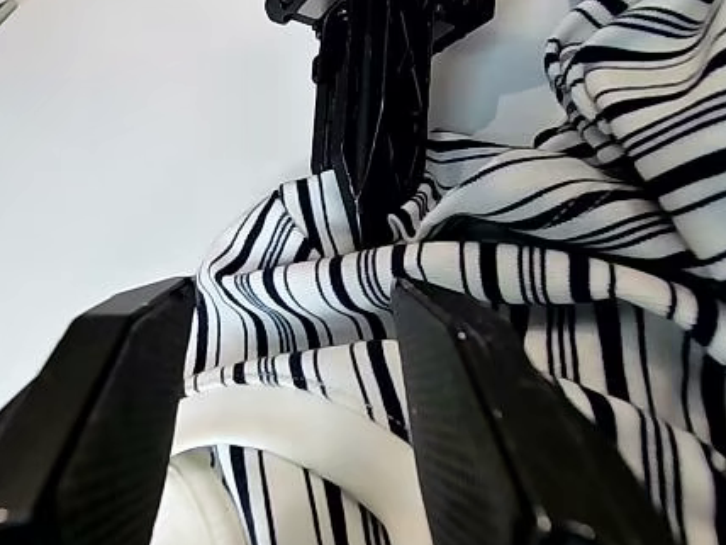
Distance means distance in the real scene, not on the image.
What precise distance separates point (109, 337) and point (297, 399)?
6.9cm

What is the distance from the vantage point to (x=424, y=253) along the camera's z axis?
0.12m

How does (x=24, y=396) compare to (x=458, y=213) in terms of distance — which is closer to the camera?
(x=24, y=396)

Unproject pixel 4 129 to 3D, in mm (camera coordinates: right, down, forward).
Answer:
(-287, -114, 386)

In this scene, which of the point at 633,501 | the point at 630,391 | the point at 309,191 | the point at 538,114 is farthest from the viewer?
the point at 538,114

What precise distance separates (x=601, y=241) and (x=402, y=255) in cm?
4.3

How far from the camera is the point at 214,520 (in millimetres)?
127

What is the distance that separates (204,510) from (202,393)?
30 millimetres

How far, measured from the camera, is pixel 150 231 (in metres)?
0.24

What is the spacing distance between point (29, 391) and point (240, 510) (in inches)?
3.15

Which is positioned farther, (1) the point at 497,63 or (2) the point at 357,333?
(1) the point at 497,63

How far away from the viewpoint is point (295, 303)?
0.468 ft

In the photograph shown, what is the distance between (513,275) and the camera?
11.7 cm

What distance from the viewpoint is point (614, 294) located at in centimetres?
10.9

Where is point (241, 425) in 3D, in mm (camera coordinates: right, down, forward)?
(-32, 40, 133)

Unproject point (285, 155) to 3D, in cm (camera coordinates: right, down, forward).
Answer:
(-3.6, -5.5, 23.8)

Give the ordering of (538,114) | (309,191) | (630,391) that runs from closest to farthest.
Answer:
(630,391) < (309,191) < (538,114)

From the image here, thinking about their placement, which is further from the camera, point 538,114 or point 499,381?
point 538,114

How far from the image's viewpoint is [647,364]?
0.11 metres

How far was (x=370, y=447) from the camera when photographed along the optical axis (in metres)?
0.12

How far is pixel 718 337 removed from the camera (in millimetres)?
100

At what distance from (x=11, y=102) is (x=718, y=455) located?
1.699 feet

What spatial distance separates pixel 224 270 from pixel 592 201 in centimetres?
10.4
